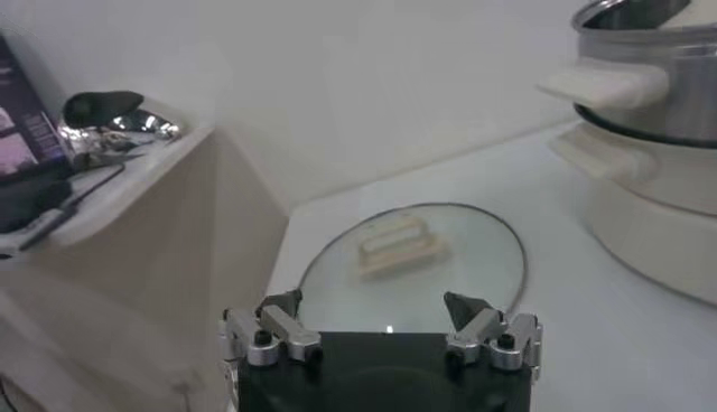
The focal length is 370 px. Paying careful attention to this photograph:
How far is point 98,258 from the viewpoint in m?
0.787

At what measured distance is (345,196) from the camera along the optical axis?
677 millimetres

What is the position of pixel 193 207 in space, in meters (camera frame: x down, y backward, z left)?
(0.000, -0.723, 0.329)

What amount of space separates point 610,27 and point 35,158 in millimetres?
860

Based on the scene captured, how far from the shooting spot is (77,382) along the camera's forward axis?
2.994 feet

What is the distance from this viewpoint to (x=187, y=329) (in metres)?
0.891

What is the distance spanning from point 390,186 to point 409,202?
2.87 inches

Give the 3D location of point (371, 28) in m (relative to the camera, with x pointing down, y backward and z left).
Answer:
(-0.275, -0.564, -0.017)

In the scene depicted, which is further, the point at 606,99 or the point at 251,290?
the point at 251,290

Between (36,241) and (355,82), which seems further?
(355,82)

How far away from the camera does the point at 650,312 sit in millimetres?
314

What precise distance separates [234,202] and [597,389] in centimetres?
62.9

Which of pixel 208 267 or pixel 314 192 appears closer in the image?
pixel 314 192

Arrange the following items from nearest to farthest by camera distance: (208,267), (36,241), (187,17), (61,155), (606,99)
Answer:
(606,99), (36,241), (187,17), (61,155), (208,267)

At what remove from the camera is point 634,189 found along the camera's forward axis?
304 mm

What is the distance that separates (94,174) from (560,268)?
0.645 metres

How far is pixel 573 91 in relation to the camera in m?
0.268

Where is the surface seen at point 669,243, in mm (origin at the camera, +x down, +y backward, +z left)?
(29, -297, -252)

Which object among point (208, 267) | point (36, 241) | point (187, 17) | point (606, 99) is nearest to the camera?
point (606, 99)

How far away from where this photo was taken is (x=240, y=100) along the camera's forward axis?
62.0cm

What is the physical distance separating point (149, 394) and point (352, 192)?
86.5 cm

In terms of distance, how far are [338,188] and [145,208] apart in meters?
0.388

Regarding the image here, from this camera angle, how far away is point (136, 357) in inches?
37.05
